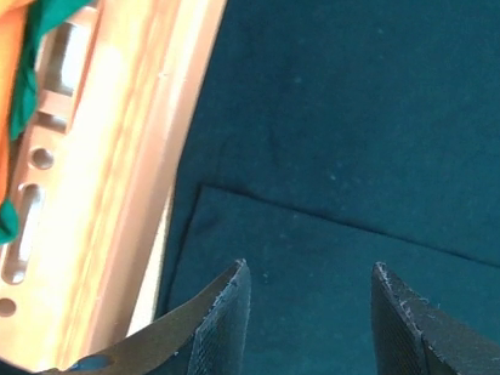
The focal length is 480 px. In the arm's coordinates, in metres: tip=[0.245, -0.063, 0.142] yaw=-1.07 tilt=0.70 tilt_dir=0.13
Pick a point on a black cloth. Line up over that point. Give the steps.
Black cloth: at (454, 86)
Spot straight below the gripper: (243, 198)
Offset right in the picture: about 0.133 m
Offset up in the picture: about 0.065 m
Picture right, in the arm's axes = (cos(yaw), sin(yaw)) = (cos(-1.07), sin(-1.07)) = (0.480, -0.877)
Picture up, in the arm's axes = (-sin(yaw), cos(yaw)) = (0.877, 0.480)
Move = offset right * picture right + offset up * picture up = 0.133 * (0.480, -0.877) + 0.065 * (0.877, 0.480) = (0.121, -0.085) m
Target = tip + move = (0.245, -0.063) + (0.121, -0.085) = (0.366, -0.148) m
Length of the move = sqrt(0.121^2 + (-0.085)^2) = 0.148 m
Lined up already (within 0.02 m)? 0.148 >= 0.02, so no
